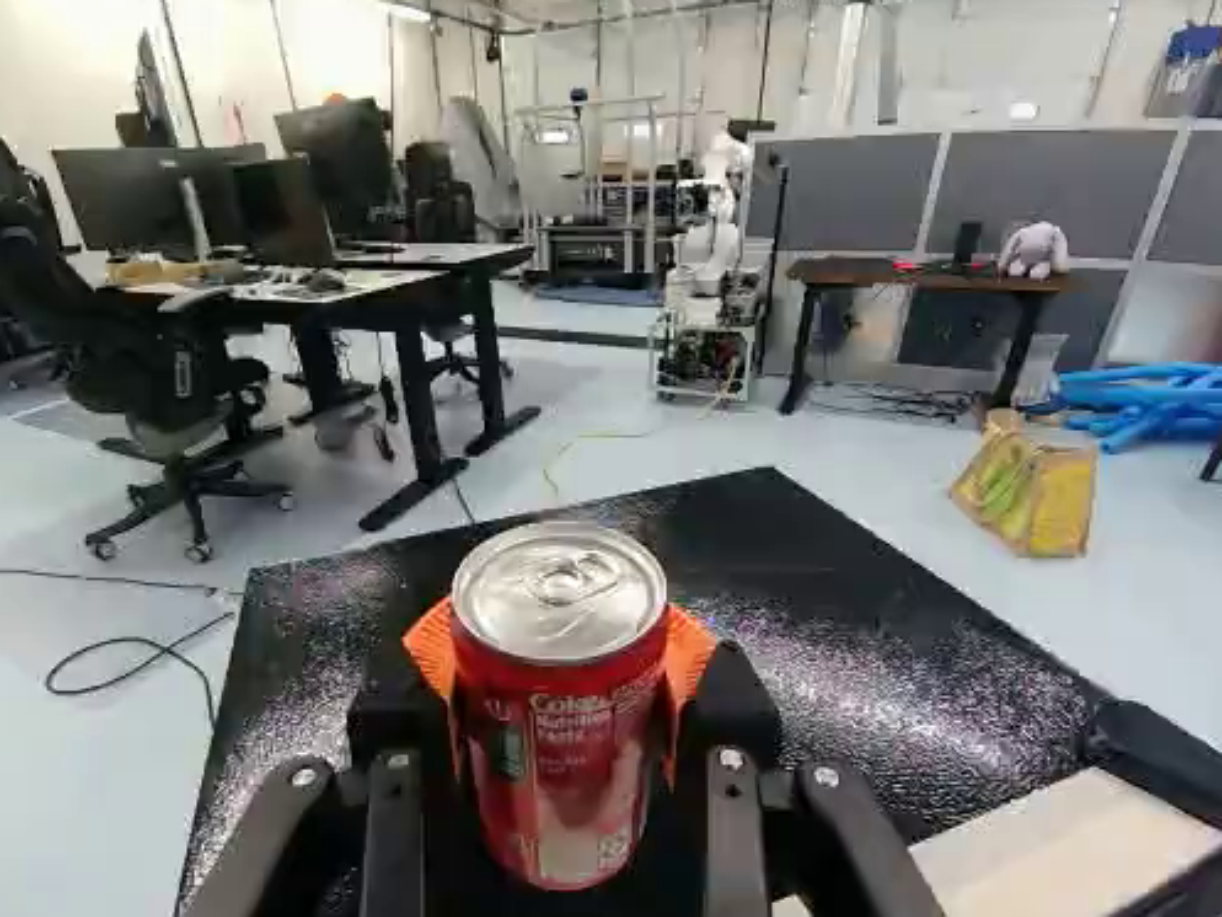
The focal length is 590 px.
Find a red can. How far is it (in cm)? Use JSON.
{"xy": [556, 603], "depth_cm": 14.5}
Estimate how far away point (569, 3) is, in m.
5.978
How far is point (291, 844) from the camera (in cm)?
10.9
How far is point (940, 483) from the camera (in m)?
2.234
